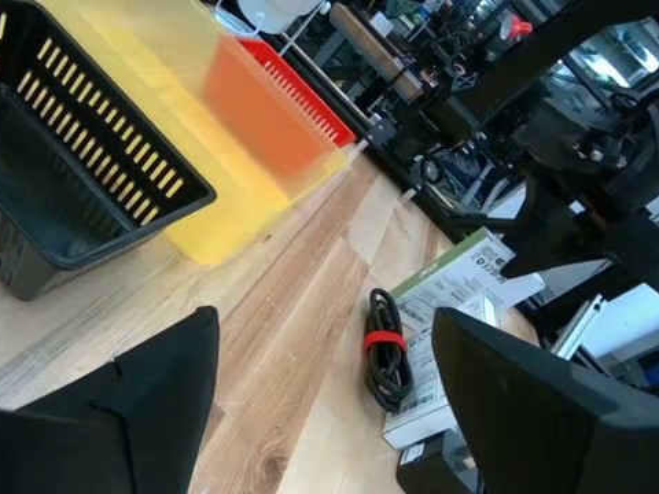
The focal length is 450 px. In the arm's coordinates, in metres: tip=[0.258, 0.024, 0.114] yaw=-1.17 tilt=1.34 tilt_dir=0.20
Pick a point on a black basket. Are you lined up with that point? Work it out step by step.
Black basket: at (14, 179)
Spot straight below the gripper: below the image
Offset right in the image ≈ -0.102 m
Offset up in the image ≈ 0.140 m
Image right, in the arm's axes = (cos(yaw), sin(yaw)) = (cos(-1.17), sin(-1.17)) = (0.390, -0.921)
Image up, in the arm's axes = (-sin(yaw), cos(yaw)) = (0.921, 0.390)
Move = offset right × image right + offset up × image up = -0.102 × (0.390, -0.921) + 0.140 × (0.921, 0.390) = (0.089, 0.149) m
New position = tip + move = (0.258, 0.024) + (0.089, 0.149) = (0.347, 0.173) m
Distance to move = √(0.089² + 0.149²) = 0.174 m
Lined up (within 0.02 m)? 0.174 ≥ 0.02, so no
